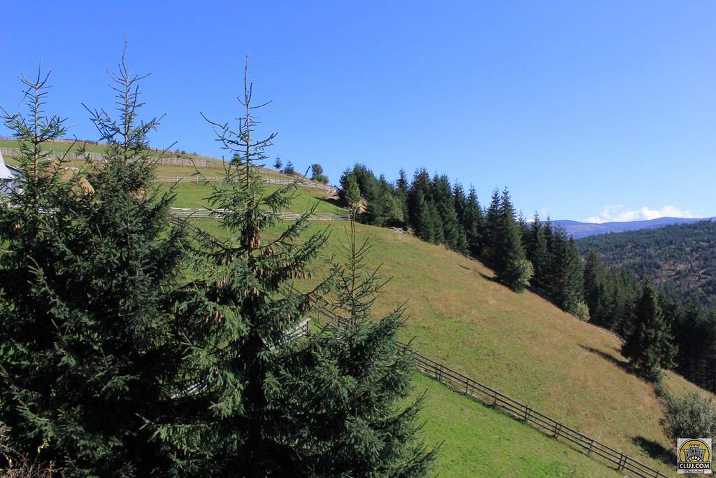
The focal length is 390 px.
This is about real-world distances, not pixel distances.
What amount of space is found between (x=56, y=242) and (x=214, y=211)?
10.3ft

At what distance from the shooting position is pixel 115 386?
25.4 feet

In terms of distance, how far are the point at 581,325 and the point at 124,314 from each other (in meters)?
55.1

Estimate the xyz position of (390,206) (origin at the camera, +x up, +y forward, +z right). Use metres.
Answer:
(5.53, 66.06, 5.47)

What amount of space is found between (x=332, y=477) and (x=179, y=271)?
5433mm

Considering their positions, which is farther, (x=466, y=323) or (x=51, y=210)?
(x=466, y=323)

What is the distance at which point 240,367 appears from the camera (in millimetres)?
8398

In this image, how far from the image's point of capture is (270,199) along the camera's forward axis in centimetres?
866

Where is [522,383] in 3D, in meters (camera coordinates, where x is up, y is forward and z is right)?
(-10.98, 29.95, 12.55)

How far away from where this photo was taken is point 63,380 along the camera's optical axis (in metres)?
7.81

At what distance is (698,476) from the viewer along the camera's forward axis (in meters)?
24.8

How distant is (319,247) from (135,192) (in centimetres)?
456

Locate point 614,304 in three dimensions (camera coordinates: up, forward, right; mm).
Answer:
(-12285, 73438, 47897)

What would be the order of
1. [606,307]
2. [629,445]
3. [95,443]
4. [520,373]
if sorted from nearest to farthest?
[95,443]
[629,445]
[520,373]
[606,307]

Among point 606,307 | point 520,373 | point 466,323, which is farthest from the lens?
point 606,307

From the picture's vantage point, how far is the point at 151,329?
8.12 metres

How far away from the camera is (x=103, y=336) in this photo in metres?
8.23

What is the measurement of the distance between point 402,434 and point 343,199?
6392 cm

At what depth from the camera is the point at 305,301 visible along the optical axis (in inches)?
329

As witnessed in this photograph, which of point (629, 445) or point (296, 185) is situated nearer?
point (296, 185)

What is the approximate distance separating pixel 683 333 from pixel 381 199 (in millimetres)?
51698

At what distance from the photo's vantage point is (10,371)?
827 cm

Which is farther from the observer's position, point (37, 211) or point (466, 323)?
point (466, 323)
